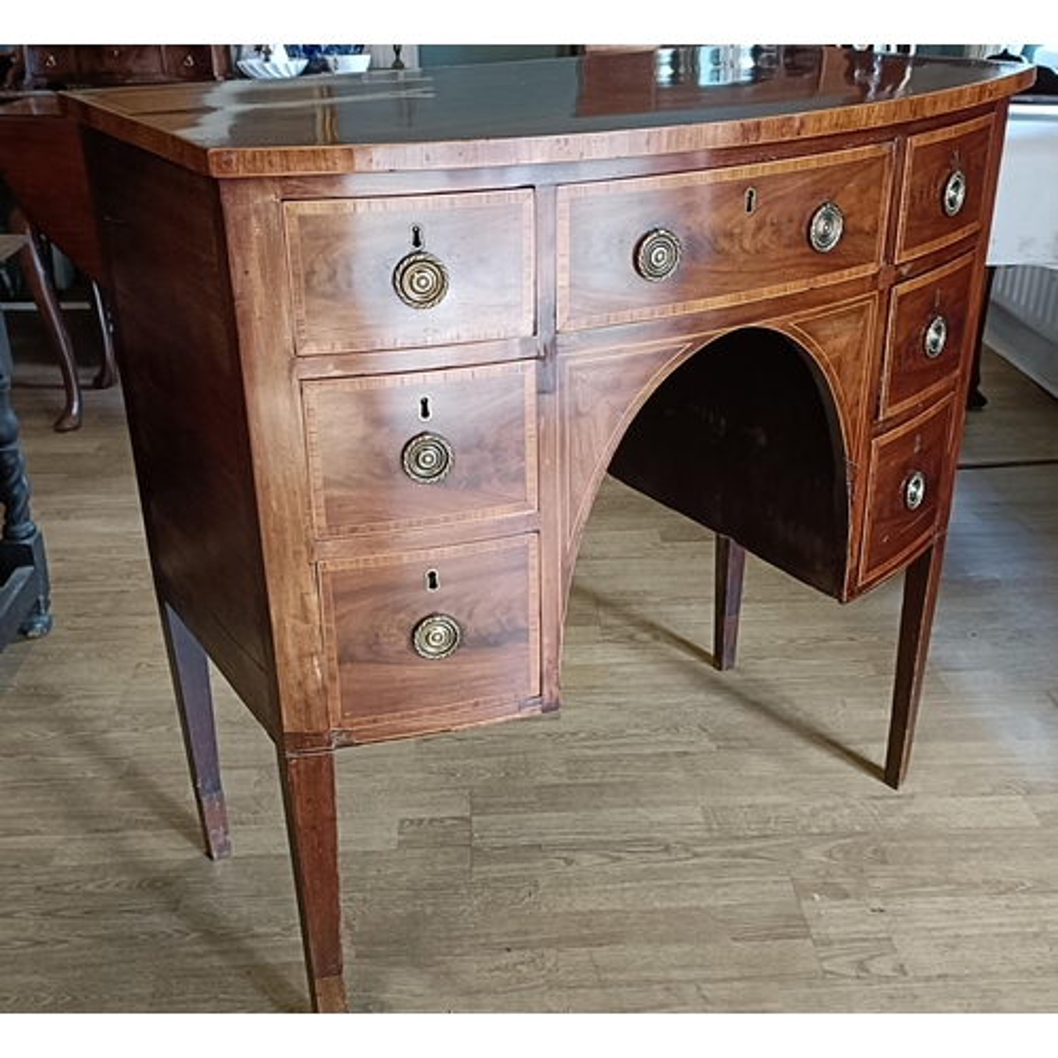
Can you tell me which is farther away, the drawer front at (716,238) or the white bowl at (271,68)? the white bowl
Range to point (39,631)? about 3.44 m
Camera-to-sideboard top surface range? about 2.20 m
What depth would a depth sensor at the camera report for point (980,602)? about 3.54 m
